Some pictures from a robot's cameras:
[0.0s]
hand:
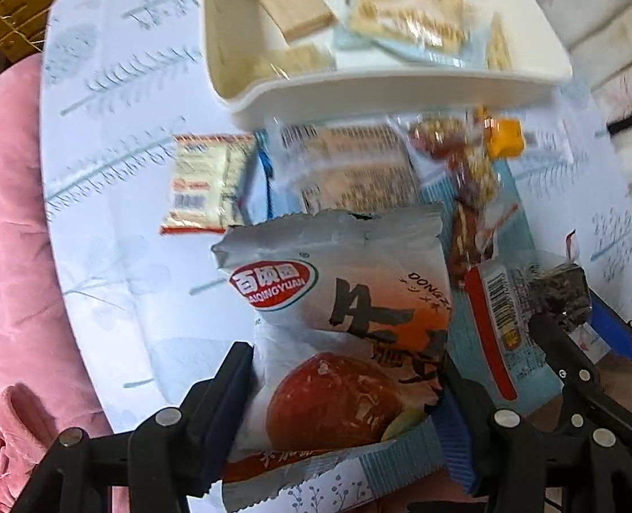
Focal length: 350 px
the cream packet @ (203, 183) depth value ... 0.253 m
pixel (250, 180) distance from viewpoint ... 0.271 m
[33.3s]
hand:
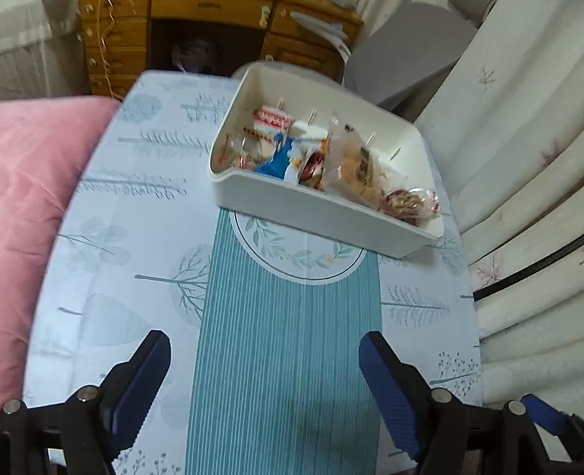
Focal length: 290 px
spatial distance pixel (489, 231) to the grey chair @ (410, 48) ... 0.546 m
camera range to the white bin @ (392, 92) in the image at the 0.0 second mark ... 0.235 m
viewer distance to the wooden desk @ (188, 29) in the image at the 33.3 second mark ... 1.193 m
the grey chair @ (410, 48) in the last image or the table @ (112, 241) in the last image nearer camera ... the table
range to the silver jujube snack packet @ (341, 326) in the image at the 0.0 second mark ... 0.091 m
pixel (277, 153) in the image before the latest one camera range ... 0.235 m
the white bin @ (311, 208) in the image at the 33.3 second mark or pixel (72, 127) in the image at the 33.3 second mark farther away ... pixel (72, 127) in the image at the 33.3 second mark
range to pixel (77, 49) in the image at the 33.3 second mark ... 0.852 m
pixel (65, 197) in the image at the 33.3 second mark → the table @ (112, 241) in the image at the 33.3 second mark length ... 0.289 m
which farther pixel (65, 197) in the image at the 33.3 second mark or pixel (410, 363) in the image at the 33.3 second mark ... pixel (65, 197) in the image at the 33.3 second mark
